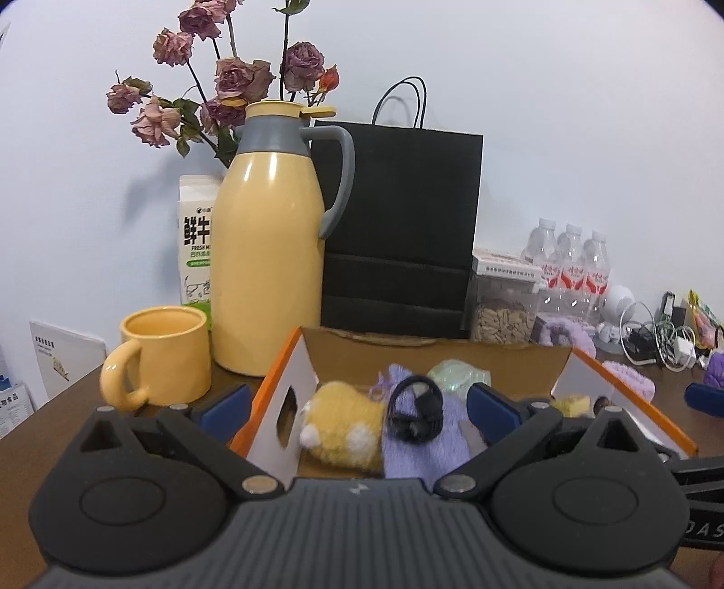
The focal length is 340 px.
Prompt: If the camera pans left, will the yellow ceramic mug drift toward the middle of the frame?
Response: yes

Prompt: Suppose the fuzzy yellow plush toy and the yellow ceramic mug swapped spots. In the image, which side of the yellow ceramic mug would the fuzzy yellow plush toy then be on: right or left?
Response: left

